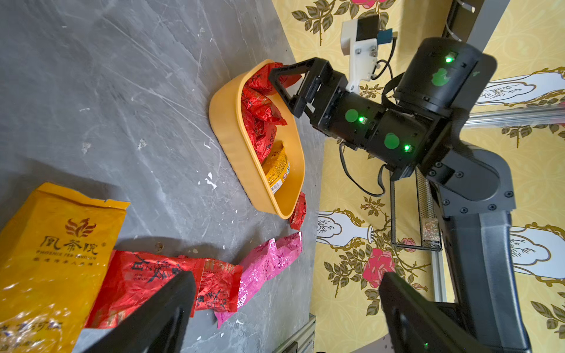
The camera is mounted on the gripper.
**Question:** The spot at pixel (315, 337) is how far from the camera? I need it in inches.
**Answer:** 28.8 inches

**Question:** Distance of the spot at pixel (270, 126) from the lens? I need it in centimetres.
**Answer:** 36.9 centimetres

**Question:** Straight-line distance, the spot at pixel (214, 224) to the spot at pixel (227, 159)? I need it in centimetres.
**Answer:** 9.5 centimetres

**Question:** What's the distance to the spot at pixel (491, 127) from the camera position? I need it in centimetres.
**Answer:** 73.2 centimetres

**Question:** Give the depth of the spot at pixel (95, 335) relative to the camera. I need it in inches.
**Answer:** 6.6 inches

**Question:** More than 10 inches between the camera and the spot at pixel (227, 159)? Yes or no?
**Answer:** yes

